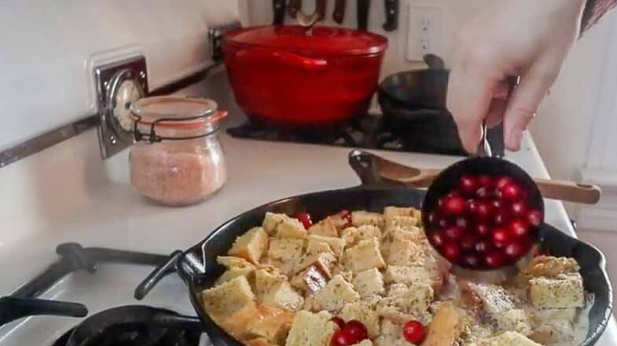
Depth check: is the red dutch oven at (x=303, y=72) in front of the spot at pixel (x=48, y=157) from the camera's point of view? Return a boolean. False
Depth check: is the spot at pixel (x=569, y=262) in front of the spot at pixel (x=188, y=27) from the camera's point of view? Return a boolean. True
Taking depth into account, what's the distance between the red pot lid at (x=309, y=39) and the spot at pixel (x=569, y=262)? No need to be exact. Roughly 2 feet.
